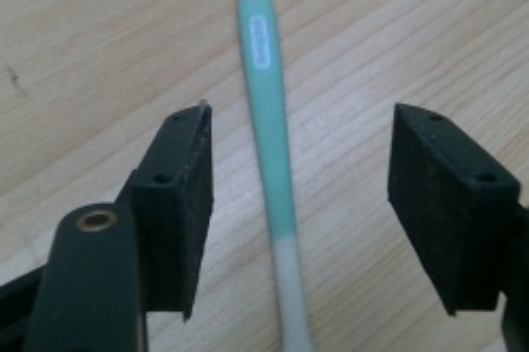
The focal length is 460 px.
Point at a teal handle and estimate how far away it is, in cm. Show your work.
Position in the image: (259, 30)
Edge pixels: (249, 109), (283, 105)
Size in the image = sqrt((283 - 249)^2 + (109 - 105)^2) = 34 px
Real size ≈ 1.3 cm
Depth = focal length * real size / size in the image = 460 * 1.3 / 34 = 17.6 cm
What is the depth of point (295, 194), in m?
0.172
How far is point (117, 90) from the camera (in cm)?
18.9
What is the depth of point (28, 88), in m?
0.190
